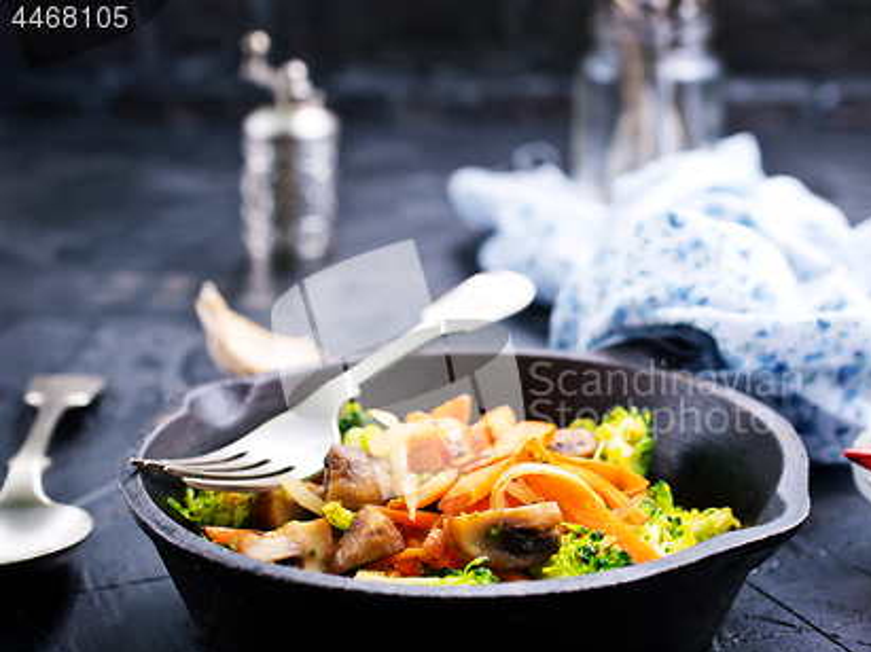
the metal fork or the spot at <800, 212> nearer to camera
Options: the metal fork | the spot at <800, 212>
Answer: the metal fork
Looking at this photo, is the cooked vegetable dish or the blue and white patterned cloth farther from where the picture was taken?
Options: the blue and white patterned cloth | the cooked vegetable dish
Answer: the blue and white patterned cloth
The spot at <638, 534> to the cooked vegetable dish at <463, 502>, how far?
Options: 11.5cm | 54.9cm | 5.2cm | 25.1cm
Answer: 5.2cm
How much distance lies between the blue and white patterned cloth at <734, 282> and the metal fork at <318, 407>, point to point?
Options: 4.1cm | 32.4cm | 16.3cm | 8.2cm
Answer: 16.3cm
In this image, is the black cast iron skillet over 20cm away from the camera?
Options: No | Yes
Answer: Yes
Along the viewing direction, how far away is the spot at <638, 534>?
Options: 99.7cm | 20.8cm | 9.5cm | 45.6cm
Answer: 45.6cm
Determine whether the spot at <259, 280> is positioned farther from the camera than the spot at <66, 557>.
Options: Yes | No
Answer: Yes
